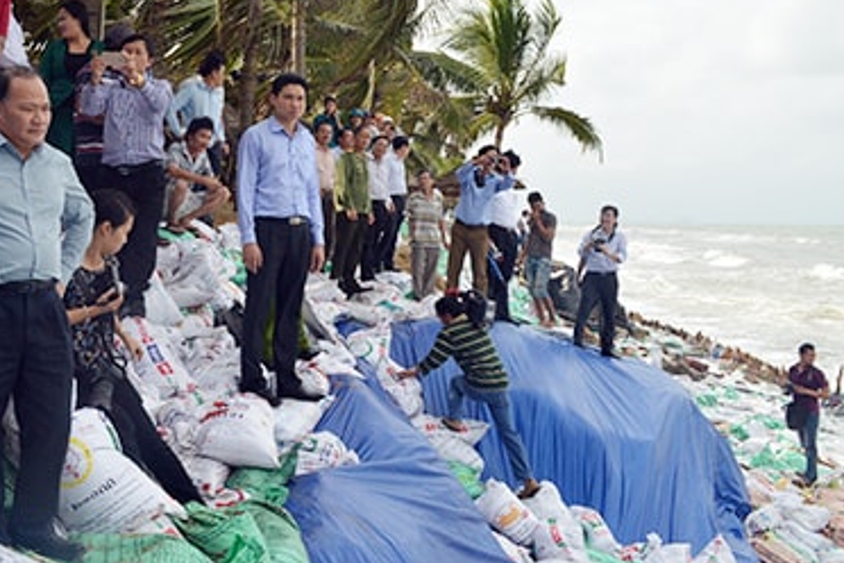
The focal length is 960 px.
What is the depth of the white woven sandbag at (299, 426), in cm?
416.8
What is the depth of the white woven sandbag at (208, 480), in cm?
359.4
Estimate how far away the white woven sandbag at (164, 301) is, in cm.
510.2
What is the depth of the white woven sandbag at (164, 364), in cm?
439.5
